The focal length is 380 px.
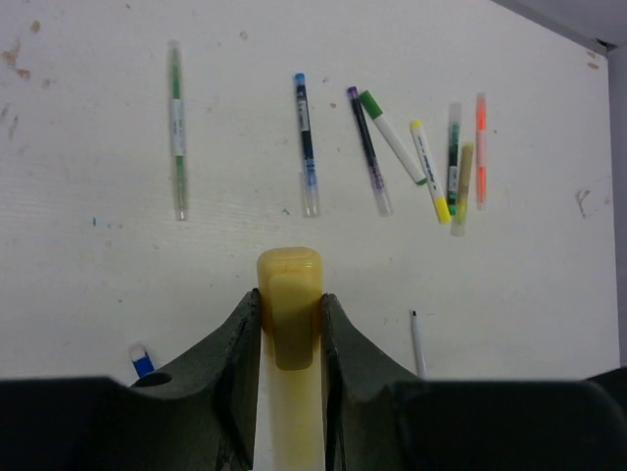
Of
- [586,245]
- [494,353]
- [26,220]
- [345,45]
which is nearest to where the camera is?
[26,220]

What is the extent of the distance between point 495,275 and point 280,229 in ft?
0.971

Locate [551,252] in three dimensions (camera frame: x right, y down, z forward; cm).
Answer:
(33.2, 2.0, 54.3)

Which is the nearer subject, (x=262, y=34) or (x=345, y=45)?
(x=262, y=34)

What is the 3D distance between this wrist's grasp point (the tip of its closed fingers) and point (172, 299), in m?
0.203

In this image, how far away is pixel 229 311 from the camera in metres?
0.335

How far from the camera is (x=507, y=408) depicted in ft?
0.108

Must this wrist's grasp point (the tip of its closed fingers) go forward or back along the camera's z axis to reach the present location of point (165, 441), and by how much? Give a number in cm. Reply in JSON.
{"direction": "back", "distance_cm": 9.9}

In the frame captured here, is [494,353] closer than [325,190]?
No

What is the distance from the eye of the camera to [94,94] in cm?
29.9

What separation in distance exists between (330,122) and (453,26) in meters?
0.237

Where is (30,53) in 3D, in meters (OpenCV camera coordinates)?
(-0.215, -0.138, 0.282)

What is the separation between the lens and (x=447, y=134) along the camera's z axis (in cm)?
46.5

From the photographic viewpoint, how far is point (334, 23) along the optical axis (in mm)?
404

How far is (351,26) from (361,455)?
444 millimetres

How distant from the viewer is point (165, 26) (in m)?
0.326

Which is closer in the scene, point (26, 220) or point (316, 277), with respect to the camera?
point (316, 277)

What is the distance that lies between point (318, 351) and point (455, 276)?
35.1cm

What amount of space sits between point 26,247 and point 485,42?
0.564 meters

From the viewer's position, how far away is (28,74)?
280mm

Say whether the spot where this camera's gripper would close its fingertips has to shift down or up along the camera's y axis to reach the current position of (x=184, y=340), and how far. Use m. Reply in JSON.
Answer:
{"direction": "down", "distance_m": 0.060}

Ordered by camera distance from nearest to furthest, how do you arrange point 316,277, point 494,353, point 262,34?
point 316,277 → point 262,34 → point 494,353

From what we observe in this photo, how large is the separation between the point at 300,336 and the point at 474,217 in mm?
398

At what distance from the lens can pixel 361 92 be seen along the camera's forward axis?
0.413 meters

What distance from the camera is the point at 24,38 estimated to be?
0.920 feet

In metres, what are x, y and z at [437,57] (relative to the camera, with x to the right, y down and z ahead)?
(0.145, -0.223, 0.467)

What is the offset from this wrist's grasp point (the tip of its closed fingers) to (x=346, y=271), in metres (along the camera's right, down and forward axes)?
(0.035, 0.009, 0.242)
